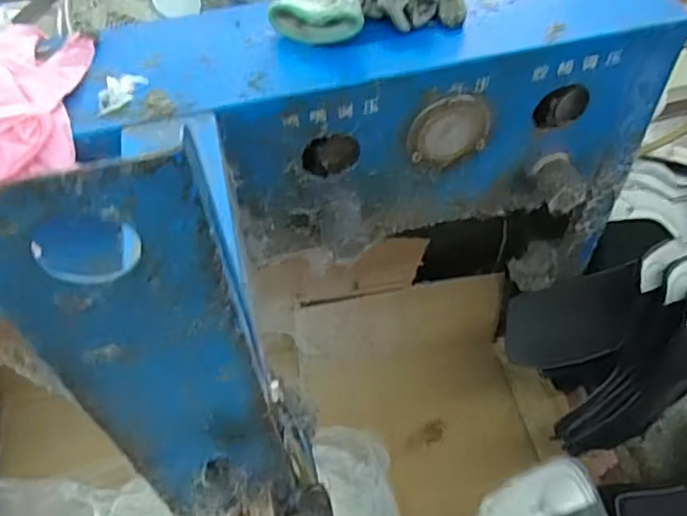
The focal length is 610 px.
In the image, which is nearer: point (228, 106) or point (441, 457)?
point (228, 106)

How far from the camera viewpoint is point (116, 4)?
0.674m

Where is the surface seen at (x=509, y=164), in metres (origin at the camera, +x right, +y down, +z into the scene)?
(0.123, -0.070, 0.455)

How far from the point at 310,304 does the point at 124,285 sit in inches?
19.14

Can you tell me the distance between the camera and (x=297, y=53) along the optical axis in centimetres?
38.9

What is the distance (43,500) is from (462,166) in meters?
0.557

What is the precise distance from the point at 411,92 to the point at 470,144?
0.066m

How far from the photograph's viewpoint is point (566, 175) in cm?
43.4

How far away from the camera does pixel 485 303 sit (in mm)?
704

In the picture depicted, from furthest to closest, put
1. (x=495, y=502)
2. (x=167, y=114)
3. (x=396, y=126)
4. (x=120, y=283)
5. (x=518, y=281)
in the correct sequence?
1. (x=518, y=281)
2. (x=495, y=502)
3. (x=396, y=126)
4. (x=167, y=114)
5. (x=120, y=283)

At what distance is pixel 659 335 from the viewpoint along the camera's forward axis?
0.521 metres

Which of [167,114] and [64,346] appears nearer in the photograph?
[64,346]

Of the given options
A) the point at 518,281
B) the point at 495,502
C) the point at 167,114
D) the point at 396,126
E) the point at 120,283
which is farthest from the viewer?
the point at 518,281

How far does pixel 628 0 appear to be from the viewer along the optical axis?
39.9 cm

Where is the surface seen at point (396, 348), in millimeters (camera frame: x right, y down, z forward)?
(61, 104, 708)

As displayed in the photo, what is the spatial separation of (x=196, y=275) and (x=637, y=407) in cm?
51.5

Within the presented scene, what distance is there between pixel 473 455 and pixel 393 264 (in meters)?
0.233

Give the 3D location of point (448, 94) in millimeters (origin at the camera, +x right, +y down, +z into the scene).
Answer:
(67, -105, 390)

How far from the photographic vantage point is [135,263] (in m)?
0.157

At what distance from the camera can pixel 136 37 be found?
403 millimetres

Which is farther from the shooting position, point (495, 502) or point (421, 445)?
point (421, 445)

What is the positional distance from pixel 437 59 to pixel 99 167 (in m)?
0.291

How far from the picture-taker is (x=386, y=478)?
657 mm
